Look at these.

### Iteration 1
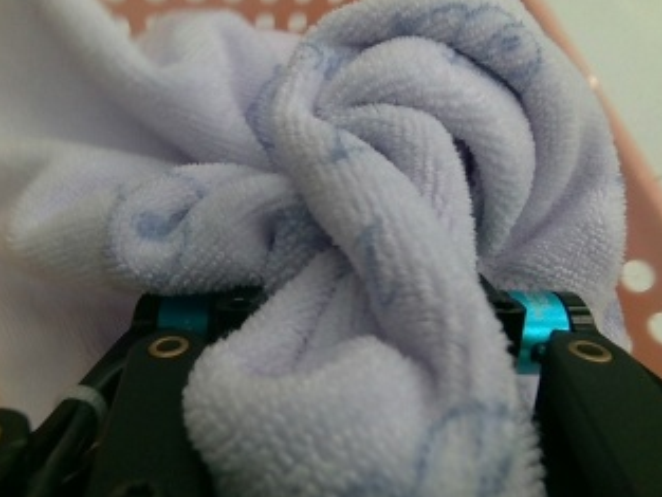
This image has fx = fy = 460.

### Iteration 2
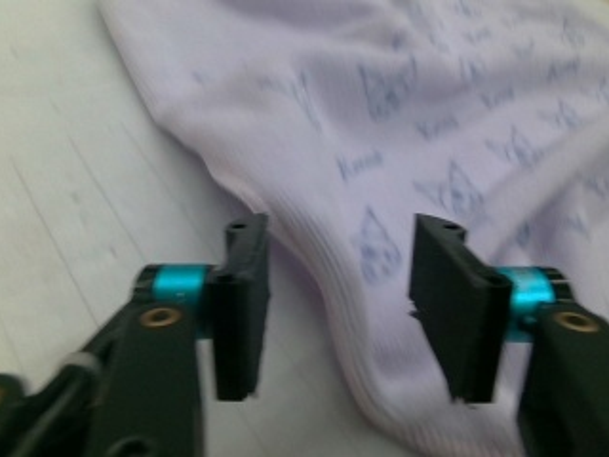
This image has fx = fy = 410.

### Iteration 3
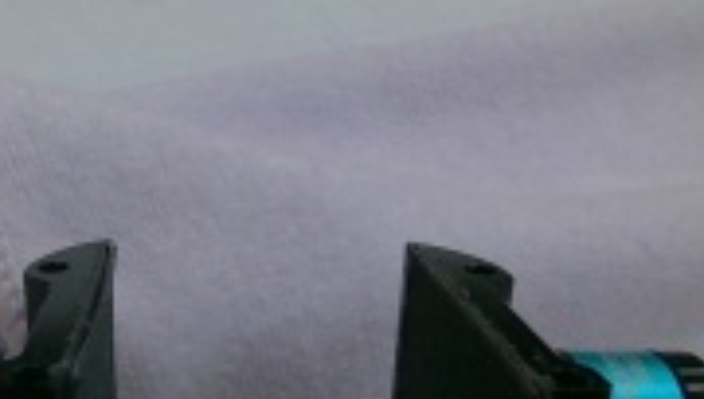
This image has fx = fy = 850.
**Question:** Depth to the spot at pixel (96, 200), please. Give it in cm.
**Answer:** Around 11.0 cm

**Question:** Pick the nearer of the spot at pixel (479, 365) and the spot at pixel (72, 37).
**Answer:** The spot at pixel (479, 365)

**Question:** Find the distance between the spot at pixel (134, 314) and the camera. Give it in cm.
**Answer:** Around 10.1 cm

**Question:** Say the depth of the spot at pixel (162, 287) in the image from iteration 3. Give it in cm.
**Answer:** Around 10.5 cm

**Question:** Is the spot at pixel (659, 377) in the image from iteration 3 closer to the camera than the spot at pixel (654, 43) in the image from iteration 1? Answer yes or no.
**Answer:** Yes

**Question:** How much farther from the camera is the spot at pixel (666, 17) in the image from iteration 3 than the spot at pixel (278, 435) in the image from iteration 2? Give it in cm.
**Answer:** 15.5 cm

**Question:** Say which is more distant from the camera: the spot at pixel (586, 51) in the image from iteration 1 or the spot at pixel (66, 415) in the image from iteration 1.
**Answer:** The spot at pixel (586, 51) in the image from iteration 1

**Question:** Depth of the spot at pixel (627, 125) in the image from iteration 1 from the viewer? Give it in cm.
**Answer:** Around 27.9 cm

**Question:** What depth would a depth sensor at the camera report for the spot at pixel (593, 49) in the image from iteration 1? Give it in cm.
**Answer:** Around 30.5 cm

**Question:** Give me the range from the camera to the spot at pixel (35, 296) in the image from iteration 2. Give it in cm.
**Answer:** Around 11.6 cm

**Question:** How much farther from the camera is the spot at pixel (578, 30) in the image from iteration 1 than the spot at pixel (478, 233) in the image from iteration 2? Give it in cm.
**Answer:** 14.7 cm

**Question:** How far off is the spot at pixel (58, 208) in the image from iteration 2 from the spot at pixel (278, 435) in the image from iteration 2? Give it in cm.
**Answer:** Around 9.9 cm

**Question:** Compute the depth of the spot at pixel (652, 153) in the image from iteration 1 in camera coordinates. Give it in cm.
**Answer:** Around 27.5 cm

